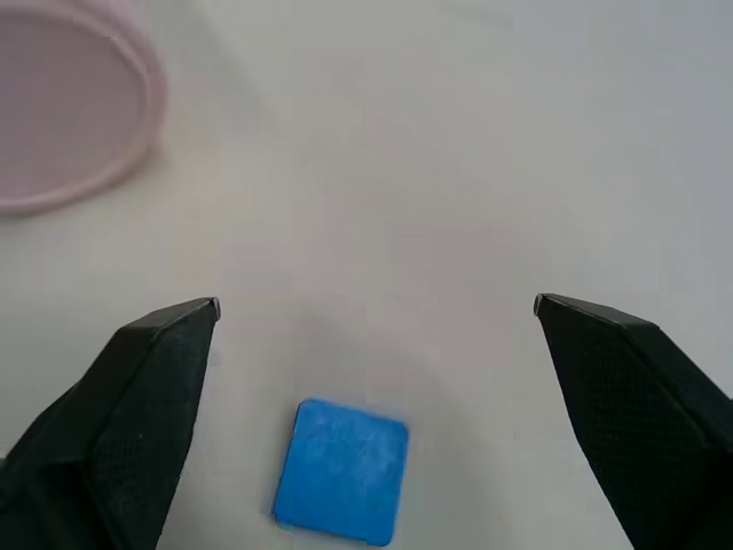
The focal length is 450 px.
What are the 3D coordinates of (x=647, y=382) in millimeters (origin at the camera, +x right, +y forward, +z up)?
(42, 65, -16)

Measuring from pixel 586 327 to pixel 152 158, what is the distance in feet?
0.429

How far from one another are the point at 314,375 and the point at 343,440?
0.069ft

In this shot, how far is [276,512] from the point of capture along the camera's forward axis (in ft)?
0.341

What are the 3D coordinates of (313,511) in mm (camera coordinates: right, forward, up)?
(-11, 105, -55)

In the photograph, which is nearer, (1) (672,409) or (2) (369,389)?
(1) (672,409)

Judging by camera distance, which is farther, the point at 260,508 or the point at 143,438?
the point at 260,508

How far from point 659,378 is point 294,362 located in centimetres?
8.8

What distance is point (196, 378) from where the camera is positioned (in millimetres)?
88

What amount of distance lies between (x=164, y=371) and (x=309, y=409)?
1.90 inches

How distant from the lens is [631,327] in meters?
0.072

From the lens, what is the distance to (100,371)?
0.215 feet

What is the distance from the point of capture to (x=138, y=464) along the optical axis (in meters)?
0.064

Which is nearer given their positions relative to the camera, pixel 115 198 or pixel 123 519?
pixel 123 519

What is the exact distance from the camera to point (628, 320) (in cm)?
7.5

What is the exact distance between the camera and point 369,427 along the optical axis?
0.115m

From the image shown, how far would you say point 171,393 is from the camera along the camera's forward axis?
7.6cm

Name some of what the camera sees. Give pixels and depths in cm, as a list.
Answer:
- small blue block [340, 470]: 10.9 cm
